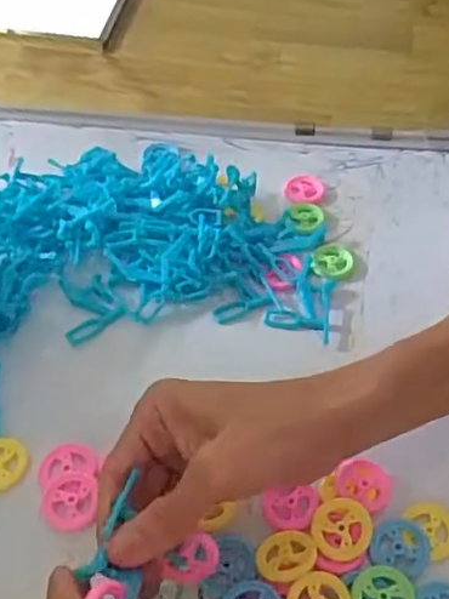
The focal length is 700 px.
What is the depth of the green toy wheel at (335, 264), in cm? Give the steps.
Edge pixels: (309, 262), (355, 262)
Actual span ≈ 3.1 cm
Span in pixels = 355 - 309 = 46 px
Distance = focal length × actual span / span in pixels = 700 × 3.1 / 46 = 47.2 cm
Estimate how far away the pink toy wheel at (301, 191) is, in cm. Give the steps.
Edge pixels: (282, 189), (326, 189)
Actual span ≈ 3.2 cm
Span in pixels = 326 - 282 = 44 px
Distance = focal length × actual span / span in pixels = 700 × 3.2 / 44 = 50.9 cm
